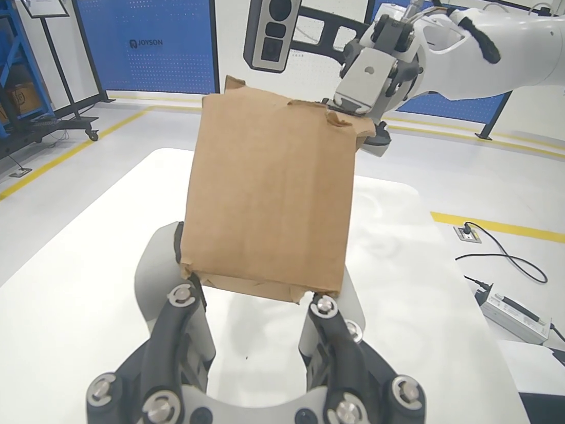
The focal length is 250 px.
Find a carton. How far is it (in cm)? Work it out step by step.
Position in the image: (270, 192)
Opposite edges: (190, 178), (351, 210)
Size in pixels = sqrt((351 - 190)**2 + (210 - 178)**2) = 164 px
Real size ~ 6.4 cm
Depth = focal length * real size / size in pixels = 250 * 6.4 / 164 = 9.8 cm
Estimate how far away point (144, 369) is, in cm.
6.7
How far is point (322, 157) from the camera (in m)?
0.10
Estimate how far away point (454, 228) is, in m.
1.39
